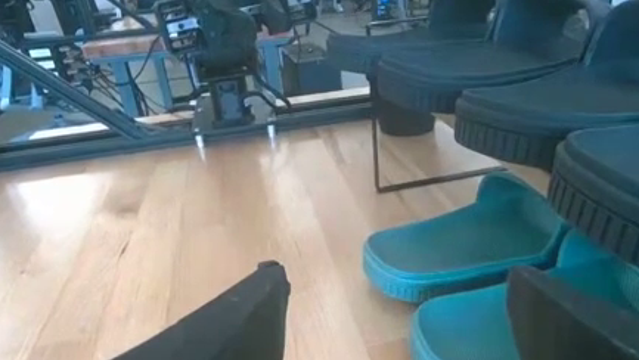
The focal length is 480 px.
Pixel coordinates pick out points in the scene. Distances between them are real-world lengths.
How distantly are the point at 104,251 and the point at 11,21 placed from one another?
1.741 meters

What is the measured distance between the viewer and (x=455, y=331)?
28.5 cm

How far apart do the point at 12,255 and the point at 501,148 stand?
480 millimetres

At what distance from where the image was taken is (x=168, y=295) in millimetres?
401

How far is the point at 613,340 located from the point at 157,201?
55.0 cm

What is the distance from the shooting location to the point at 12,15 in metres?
1.835

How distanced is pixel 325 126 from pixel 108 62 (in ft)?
4.478

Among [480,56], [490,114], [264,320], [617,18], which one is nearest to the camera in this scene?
[264,320]

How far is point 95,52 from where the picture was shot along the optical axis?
69.96 inches

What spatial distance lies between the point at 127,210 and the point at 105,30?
65.63 inches

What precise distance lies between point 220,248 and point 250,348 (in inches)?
15.41

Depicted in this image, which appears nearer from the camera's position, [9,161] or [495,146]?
[495,146]

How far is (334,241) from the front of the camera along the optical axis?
45.0 centimetres

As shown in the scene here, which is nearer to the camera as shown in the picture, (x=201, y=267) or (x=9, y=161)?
(x=201, y=267)

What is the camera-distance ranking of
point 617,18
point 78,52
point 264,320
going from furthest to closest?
point 78,52, point 617,18, point 264,320

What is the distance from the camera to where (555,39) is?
0.325 meters

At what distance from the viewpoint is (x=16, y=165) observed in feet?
2.350

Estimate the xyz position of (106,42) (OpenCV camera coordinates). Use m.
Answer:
(-0.738, -0.479, 1.781)

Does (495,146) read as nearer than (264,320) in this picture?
No

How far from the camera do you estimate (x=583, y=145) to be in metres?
0.164

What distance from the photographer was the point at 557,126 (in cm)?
18.5

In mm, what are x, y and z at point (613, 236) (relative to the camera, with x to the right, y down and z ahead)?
(94, 18, 144)

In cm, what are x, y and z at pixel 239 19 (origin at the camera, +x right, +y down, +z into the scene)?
(-9.0, -18.4, 57.7)
